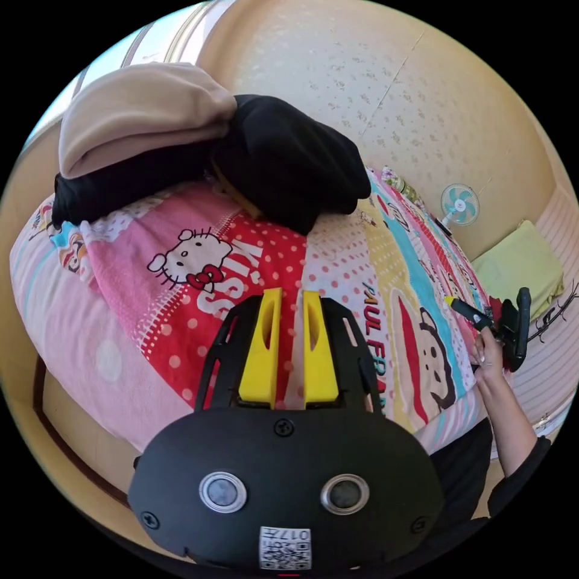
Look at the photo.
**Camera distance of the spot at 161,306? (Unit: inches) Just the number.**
5

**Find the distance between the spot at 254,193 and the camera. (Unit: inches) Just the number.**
9

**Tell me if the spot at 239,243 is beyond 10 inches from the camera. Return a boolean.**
False

